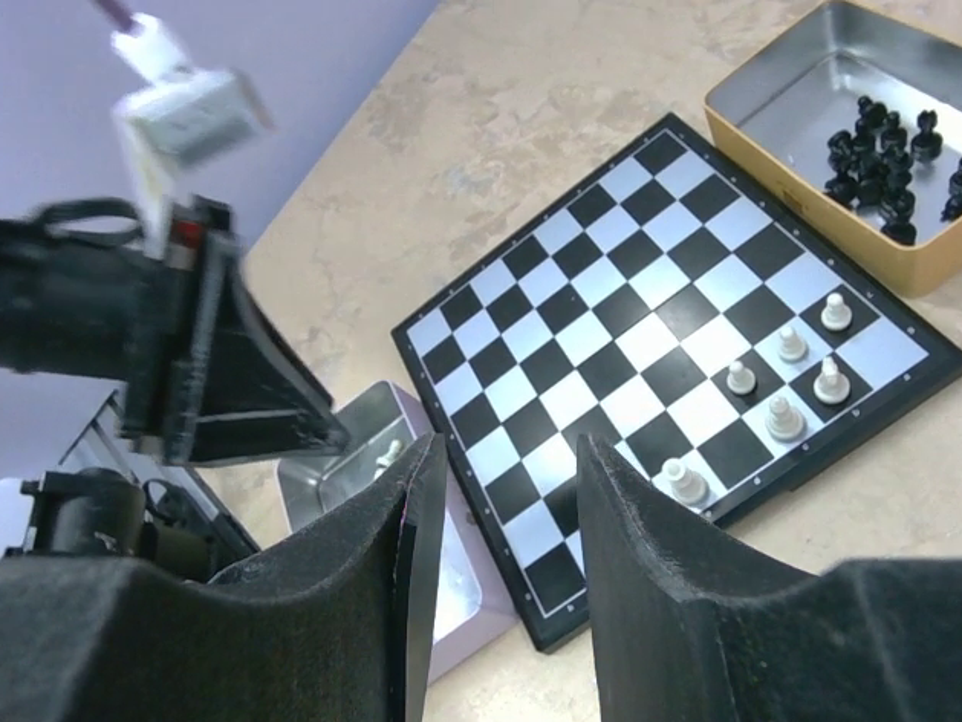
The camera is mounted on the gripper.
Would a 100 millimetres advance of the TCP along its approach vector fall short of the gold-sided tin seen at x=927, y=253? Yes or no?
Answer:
Yes.
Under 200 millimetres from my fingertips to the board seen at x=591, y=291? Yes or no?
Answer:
No.
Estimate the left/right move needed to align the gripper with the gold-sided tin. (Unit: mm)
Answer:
Right 217 millimetres.
